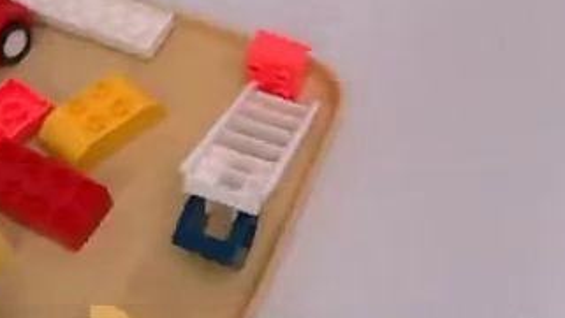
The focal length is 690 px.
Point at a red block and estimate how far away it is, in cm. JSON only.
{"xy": [32, 187], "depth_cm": 34.1}
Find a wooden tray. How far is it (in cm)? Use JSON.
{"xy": [189, 303], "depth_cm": 33.8}
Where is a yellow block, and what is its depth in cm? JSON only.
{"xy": [110, 113], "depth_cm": 37.0}
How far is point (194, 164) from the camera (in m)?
0.33
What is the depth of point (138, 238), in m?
0.35
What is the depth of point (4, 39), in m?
0.39
